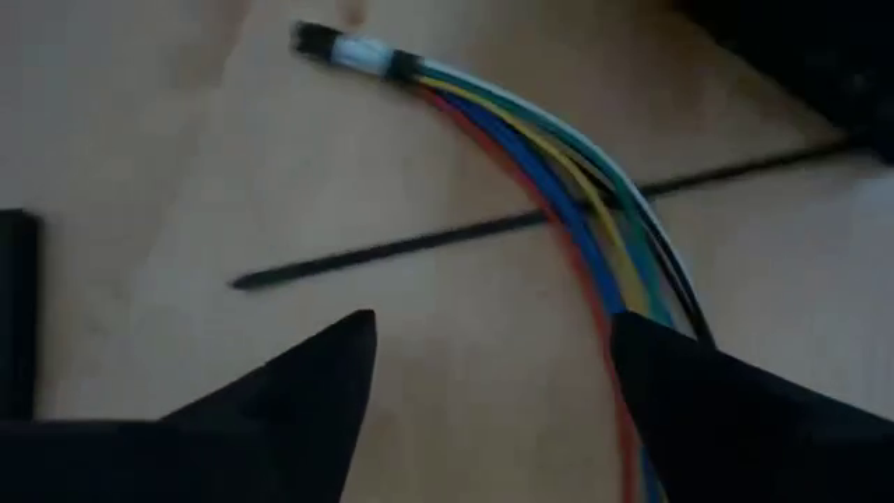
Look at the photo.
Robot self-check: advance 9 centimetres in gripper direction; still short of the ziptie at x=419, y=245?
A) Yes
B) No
B
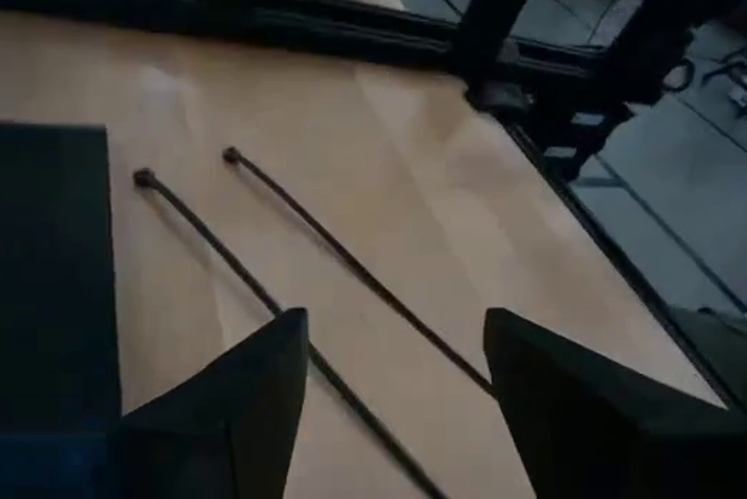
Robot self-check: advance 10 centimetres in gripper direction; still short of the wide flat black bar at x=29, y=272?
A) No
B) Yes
A
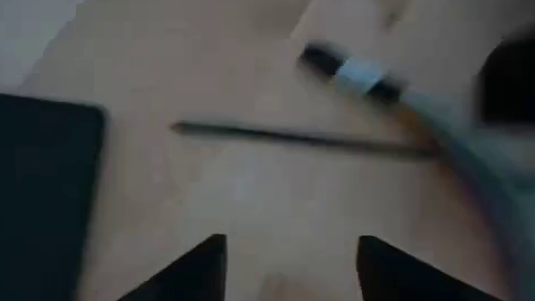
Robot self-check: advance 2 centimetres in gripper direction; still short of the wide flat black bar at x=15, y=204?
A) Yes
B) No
A
